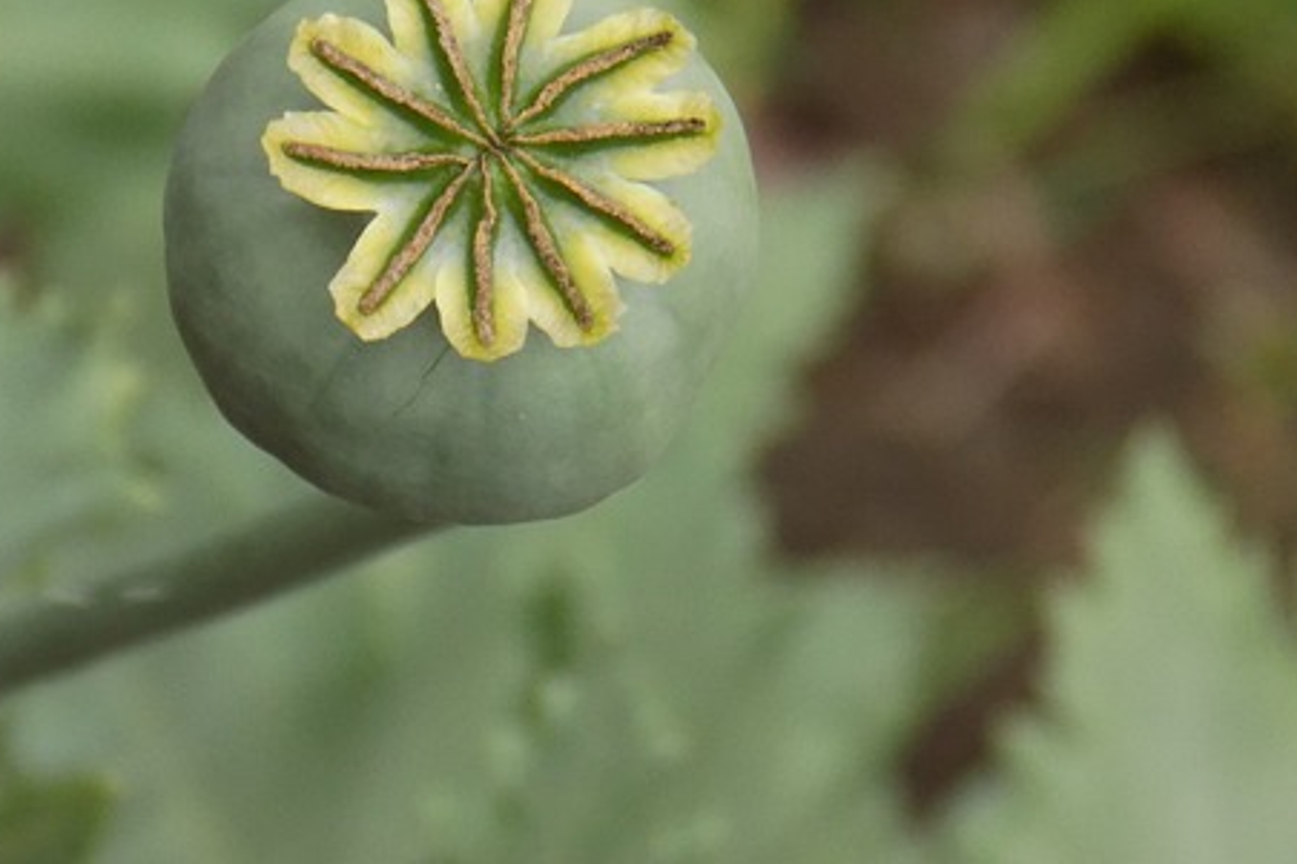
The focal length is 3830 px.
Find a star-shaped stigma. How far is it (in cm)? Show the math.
Pixel: (494, 147)
Edge pixels: (299, 27), (684, 262)
Size in pixels = √((684 - 299)² + (262 - 27)²) = 451 px
Physical size ≈ 2.8 cm
Distance from the camera = focal length · physical size / size in pixels = 3830 · 2.8 / 451 = 23.8 cm
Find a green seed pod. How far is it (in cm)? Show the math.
Pixel: (460, 228)
Edge pixels: (271, 452), (649, 10)
Size in pixels = √((649 - 271)² + (452 - 10)²) = 582 px
Physical size ≈ 3.7 cm
Distance from the camera = focal length · physical size / size in pixels = 3830 · 3.7 / 582 = 24.3 cm
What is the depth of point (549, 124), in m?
0.243
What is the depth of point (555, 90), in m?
0.241
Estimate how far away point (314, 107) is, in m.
0.239
